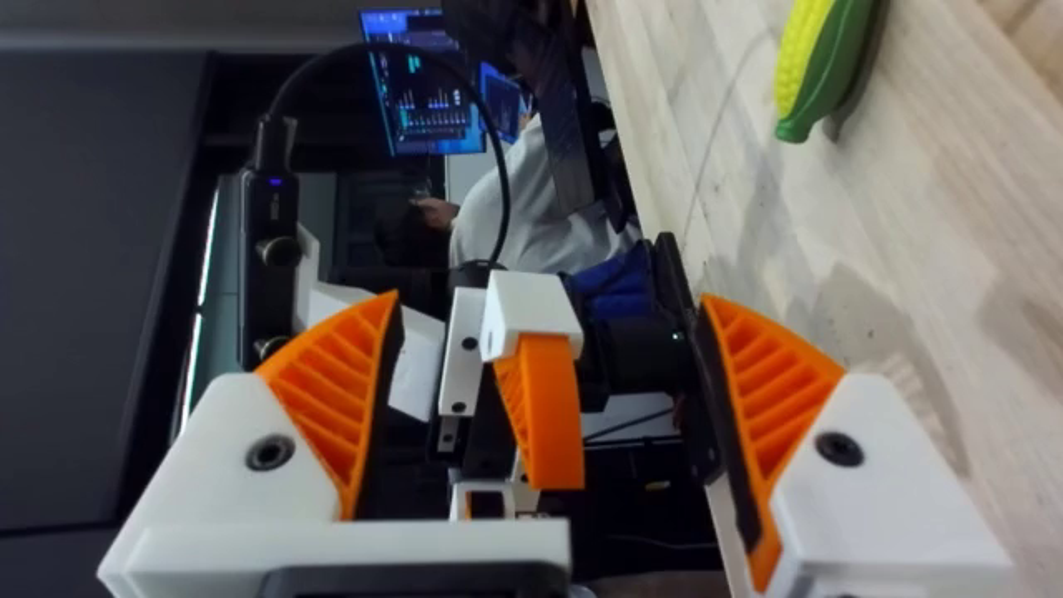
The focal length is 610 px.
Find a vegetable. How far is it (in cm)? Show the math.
Pixel: (822, 58)
Endpoints: (778, 56), (855, 77)
Span in pixels = √((855 - 778)² + (77 - 56)²) = 80 px
Physical span ≈ 3.4 cm
Depth = focal length · physical span / span in pixels = 610 · 3.4 / 80 = 25.9 cm
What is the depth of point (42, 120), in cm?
227.6
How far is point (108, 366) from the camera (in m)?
2.15
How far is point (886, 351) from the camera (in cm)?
26.4
